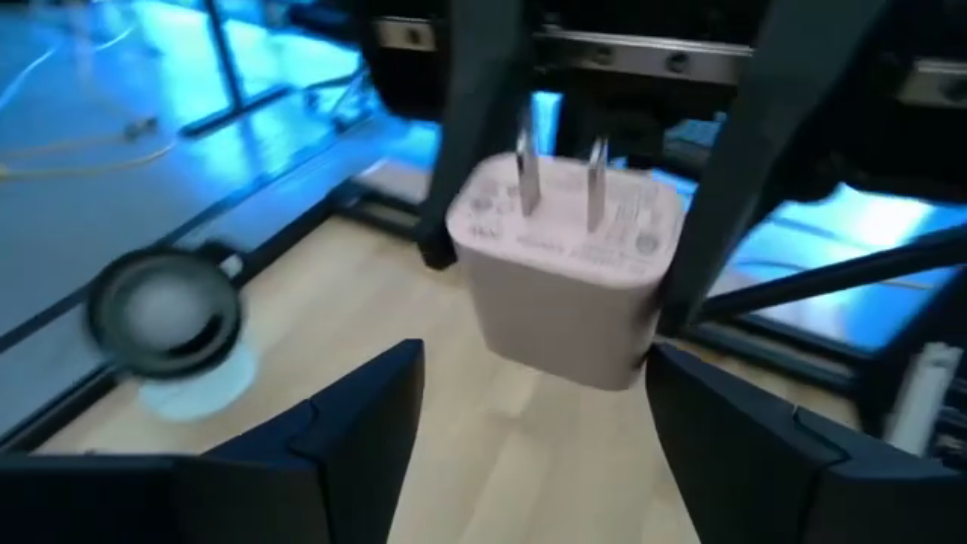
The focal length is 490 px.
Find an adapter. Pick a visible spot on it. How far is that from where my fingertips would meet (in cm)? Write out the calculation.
Where the fingertips would meet: at (533, 362), depth ≈ 11.0 cm
Adapter: at (568, 272), depth ≈ 8.7 cm
Forward = object depth − fingertip depth = 8.7 − 11.0 = -2.3 cm
Right of the fingertips ≈ 0.4 cm
Down from the fingertips ≈ -2.0 cm
Distance = √(forward² + right² + down²) = √((-2.3)² + 0.4² + (-2.0)²) = 3.1 cm
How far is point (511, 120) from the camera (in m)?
0.120
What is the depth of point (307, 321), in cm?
58.0
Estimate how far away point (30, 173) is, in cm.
231.1
